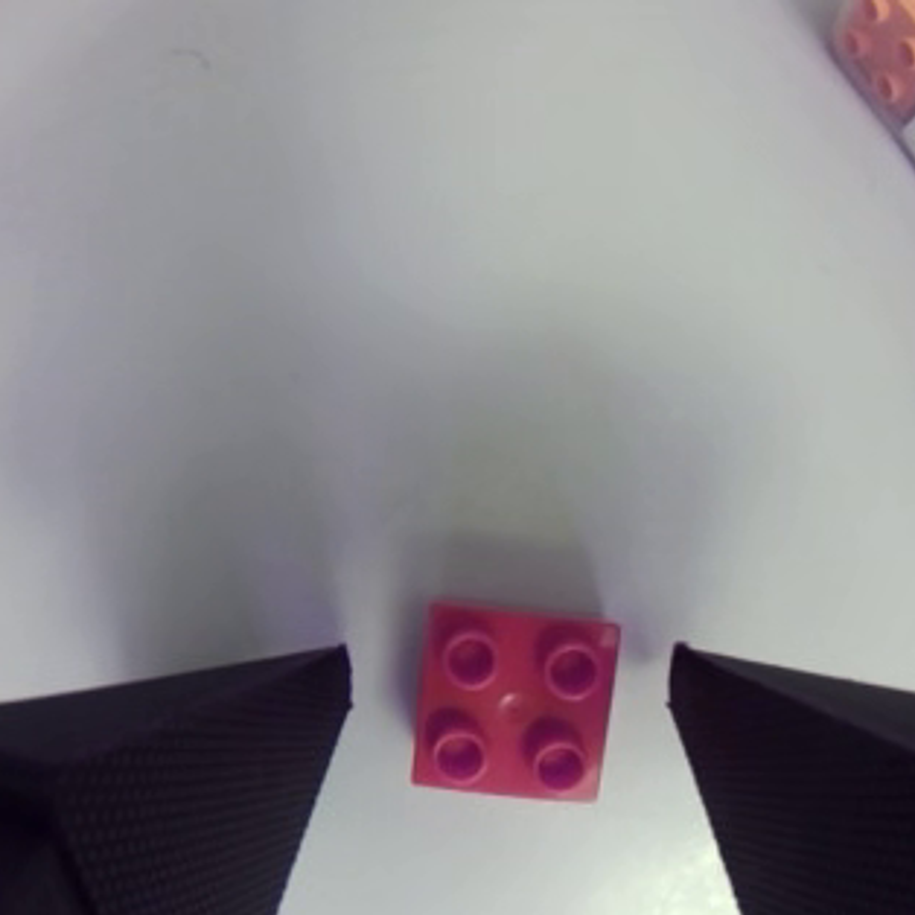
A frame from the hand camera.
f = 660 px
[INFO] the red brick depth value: 10.4 cm
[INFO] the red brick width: 3.2 cm
